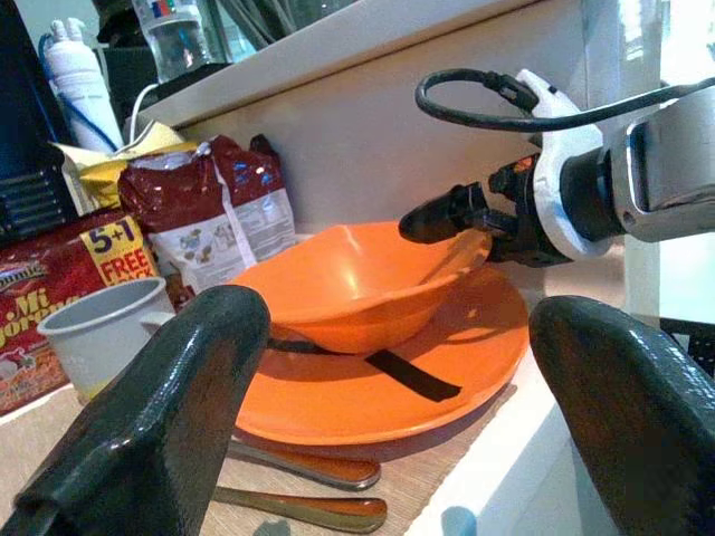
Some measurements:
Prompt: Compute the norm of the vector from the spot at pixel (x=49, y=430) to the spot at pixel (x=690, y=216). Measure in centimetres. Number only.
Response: 40.8

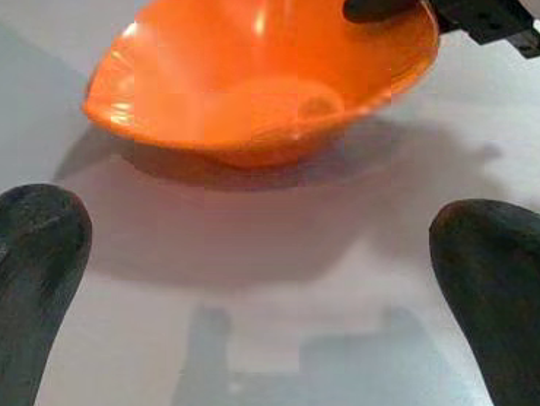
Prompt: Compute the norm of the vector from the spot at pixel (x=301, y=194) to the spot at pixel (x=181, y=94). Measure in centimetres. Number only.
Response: 11.6

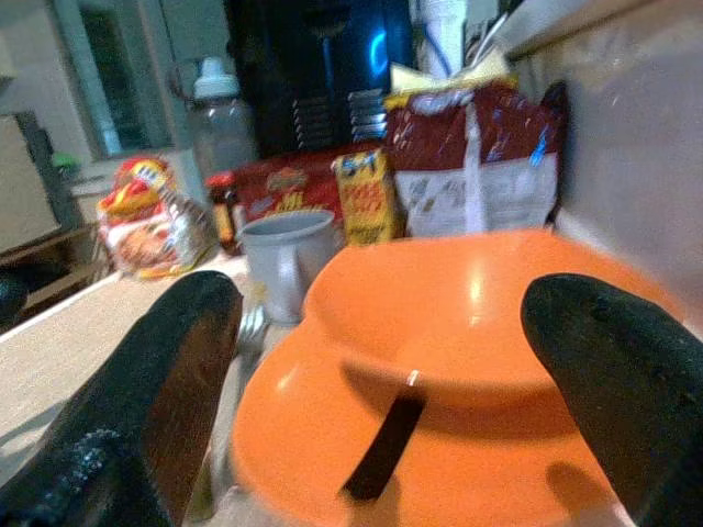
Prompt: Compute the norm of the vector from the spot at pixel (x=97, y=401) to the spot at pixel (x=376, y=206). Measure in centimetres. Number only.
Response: 41.5

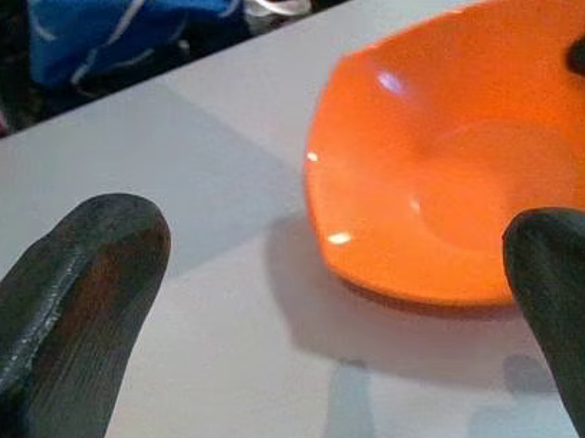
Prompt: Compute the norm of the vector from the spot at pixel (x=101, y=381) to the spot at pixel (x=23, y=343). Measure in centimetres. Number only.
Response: 1.9

